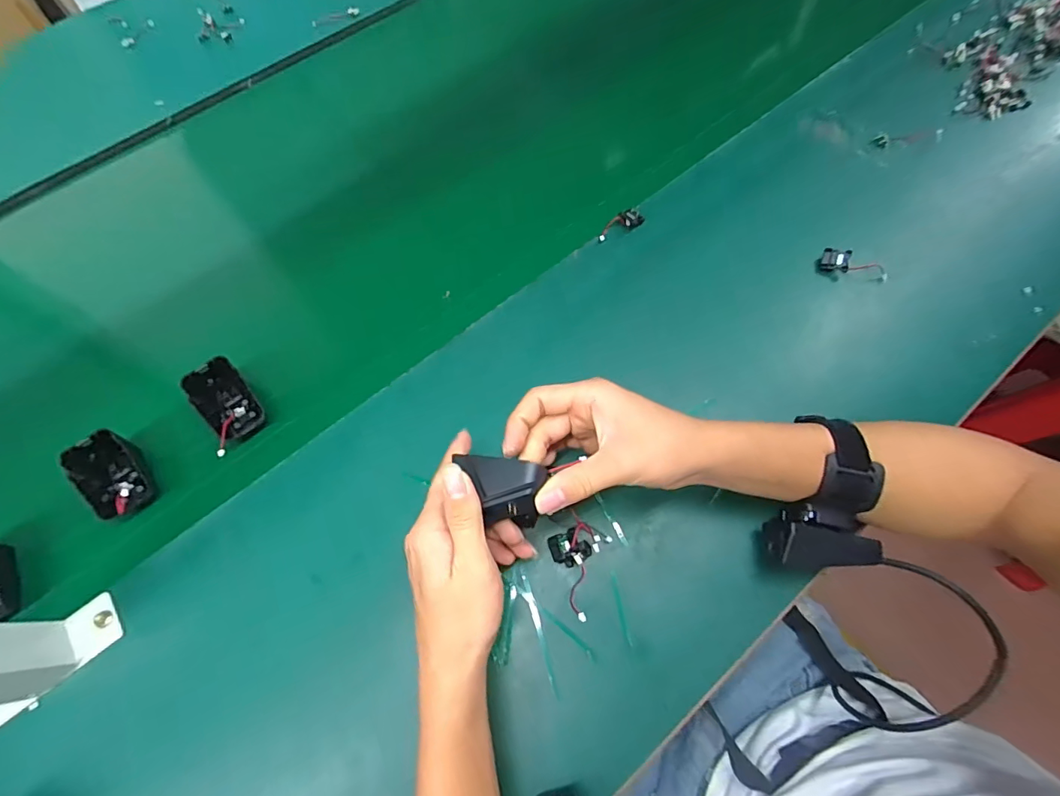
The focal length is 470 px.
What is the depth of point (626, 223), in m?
0.49
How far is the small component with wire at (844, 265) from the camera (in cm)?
46.9
